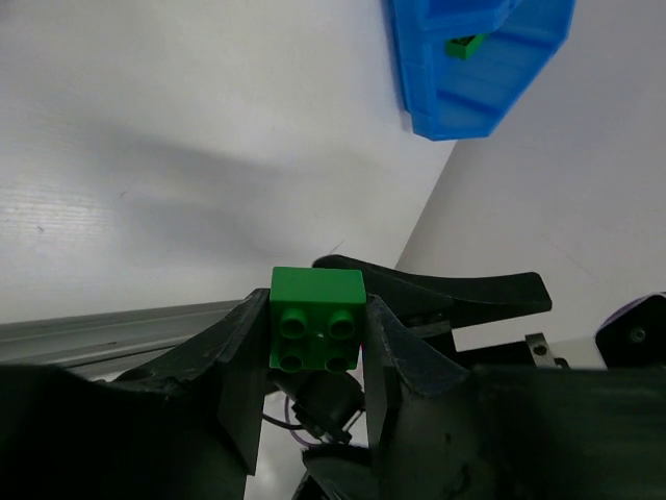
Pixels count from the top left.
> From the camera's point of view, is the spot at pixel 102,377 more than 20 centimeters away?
Yes
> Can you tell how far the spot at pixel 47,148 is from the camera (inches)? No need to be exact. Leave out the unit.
10
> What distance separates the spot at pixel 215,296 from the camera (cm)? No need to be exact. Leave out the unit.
45
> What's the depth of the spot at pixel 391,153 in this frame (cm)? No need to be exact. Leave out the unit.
57
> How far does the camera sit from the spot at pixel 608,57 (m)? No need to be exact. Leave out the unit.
0.62
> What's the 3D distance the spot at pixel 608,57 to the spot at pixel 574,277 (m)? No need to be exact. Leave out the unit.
0.34
